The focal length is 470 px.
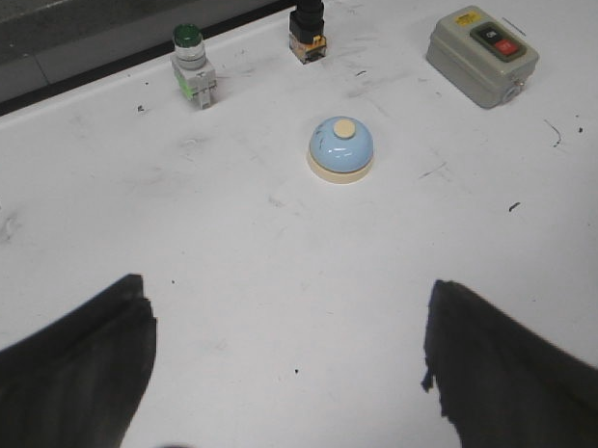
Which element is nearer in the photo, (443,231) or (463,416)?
(463,416)

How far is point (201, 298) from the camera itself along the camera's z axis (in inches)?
14.86

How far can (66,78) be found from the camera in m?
0.480

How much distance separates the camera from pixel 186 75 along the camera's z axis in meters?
0.431

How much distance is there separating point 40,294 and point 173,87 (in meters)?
0.238

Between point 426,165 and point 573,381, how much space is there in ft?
1.303

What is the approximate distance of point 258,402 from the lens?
0.341m

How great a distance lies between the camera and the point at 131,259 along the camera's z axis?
1.282 feet

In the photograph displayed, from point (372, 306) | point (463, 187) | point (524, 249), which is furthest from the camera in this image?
point (463, 187)

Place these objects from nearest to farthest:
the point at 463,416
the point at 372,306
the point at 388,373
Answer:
the point at 463,416 < the point at 388,373 < the point at 372,306

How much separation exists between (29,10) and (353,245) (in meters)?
0.340

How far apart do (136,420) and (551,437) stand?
1.041 ft

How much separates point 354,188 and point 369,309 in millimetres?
116

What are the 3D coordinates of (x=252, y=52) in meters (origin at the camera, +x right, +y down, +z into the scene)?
(-0.052, -0.191, 0.518)

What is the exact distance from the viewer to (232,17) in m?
0.535

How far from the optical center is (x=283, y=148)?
0.454 m

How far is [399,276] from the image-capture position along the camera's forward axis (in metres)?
0.394

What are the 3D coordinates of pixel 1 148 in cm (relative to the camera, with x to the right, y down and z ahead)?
(-27.7, -7.0, 43.9)

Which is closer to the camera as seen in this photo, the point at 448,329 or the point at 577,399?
the point at 577,399

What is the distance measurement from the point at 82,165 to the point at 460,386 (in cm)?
41.9

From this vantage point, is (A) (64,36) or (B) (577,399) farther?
(A) (64,36)

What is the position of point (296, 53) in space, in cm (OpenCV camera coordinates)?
(-0.3, -18.8, 51.4)

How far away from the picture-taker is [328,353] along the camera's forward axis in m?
0.360
